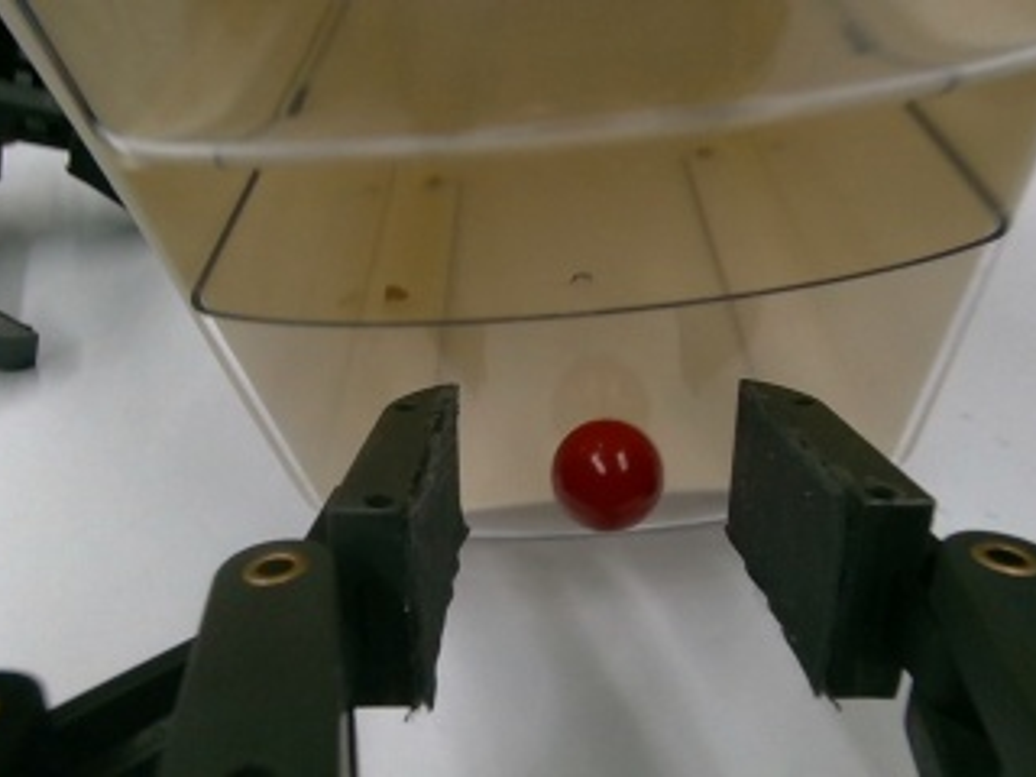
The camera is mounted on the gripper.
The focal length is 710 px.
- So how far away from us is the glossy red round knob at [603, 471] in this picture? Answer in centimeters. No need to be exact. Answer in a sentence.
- From where the picture was taken, the glossy red round knob at [603, 471] is about 10 cm away.
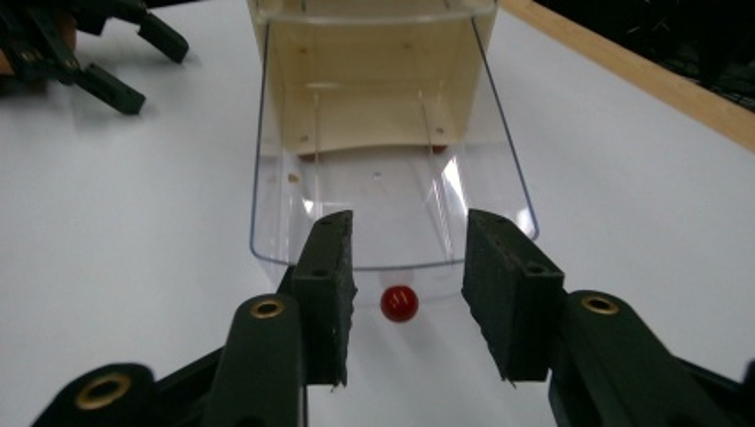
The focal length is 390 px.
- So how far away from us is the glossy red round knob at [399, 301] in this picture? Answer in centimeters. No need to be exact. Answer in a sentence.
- From where the picture was taken, the glossy red round knob at [399, 301] is about 17 cm away.
